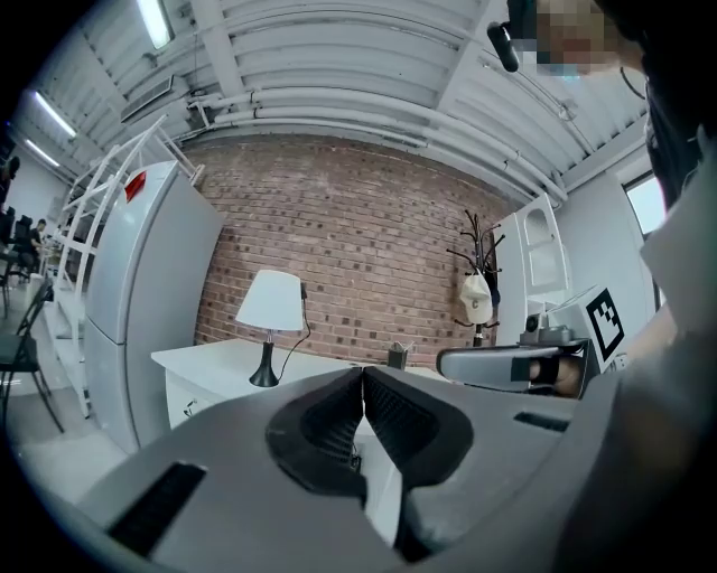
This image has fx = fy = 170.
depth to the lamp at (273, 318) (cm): 43.4
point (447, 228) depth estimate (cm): 120.7
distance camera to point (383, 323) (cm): 102.8
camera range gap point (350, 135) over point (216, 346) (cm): 63.1
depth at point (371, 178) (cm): 121.2
